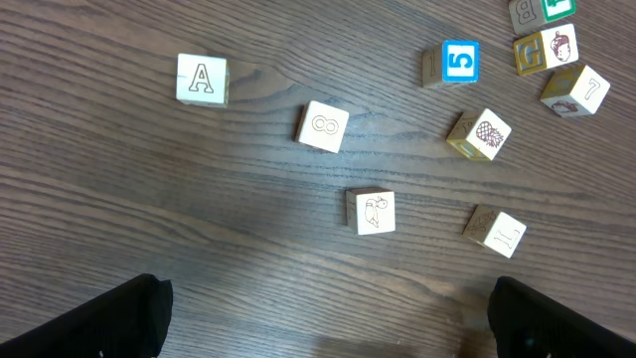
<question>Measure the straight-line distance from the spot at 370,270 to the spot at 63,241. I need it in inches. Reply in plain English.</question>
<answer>Between the spot at 370,270 and the spot at 63,241, the distance is 9.2 in.</answer>
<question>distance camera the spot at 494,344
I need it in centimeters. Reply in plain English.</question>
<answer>From where the picture was taken, the spot at 494,344 is about 30.7 cm away.</answer>
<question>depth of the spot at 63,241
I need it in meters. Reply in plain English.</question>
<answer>From the viewpoint of this photo, the spot at 63,241 is 0.229 m away.</answer>
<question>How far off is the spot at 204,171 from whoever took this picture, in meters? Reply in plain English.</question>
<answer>Along the camera's viewing axis, the spot at 204,171 is 0.243 m out.</answer>
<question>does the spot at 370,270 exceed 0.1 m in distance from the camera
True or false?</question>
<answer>true</answer>
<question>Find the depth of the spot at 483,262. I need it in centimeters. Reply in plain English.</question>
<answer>The z-distance from the camera to the spot at 483,262 is 29.6 cm.</answer>
